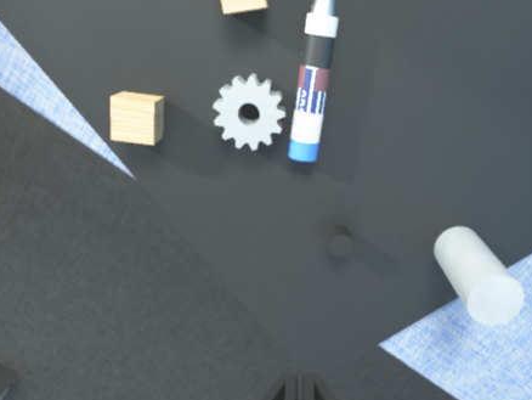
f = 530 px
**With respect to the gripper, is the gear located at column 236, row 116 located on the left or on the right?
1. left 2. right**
1

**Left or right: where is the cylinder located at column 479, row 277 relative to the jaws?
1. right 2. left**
1

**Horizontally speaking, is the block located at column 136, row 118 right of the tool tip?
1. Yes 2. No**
2

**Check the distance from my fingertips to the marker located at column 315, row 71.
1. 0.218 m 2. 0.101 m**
1

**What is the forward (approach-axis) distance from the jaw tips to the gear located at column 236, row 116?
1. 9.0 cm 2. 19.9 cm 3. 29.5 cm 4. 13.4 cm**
2

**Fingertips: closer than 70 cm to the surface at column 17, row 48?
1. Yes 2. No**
1

